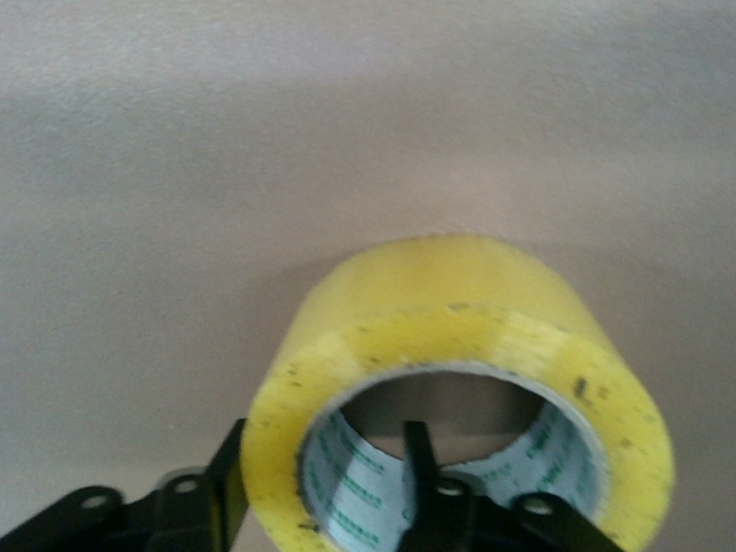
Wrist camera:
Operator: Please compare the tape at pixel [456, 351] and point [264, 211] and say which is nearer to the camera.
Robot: The tape at pixel [456, 351].
